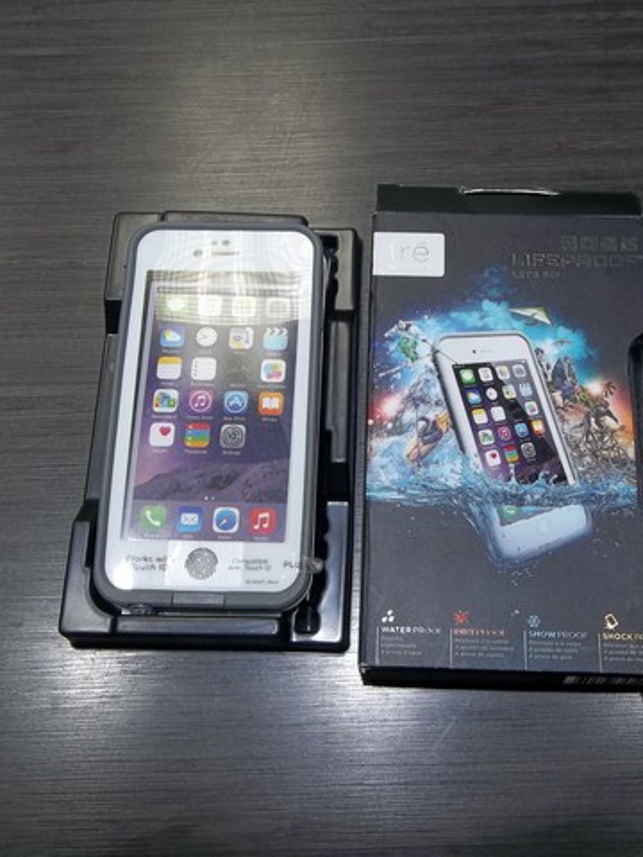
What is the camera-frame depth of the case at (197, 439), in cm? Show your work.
Opposite edges: (221, 220), (209, 610)
Actual size parallel to the image plane: about 14.4 cm
Size in pixels = sqrt((221 - 209)^2 + (610 - 220)^2) = 390 px
Focal length: about 890 px
Depth = focal length * actual size / size in pixels = 890 * 14.4 / 390 = 32.9 cm
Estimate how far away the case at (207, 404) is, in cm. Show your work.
Opposite edges: (215, 213), (204, 647)
Actual size parallel to the image plane: about 16.3 cm
Size in pixels = sqrt((215 - 204)^2 + (647 - 213)^2) = 434 px
Depth = focal length * actual size / size in pixels = 890 * 16.3 / 434 = 33.4 cm
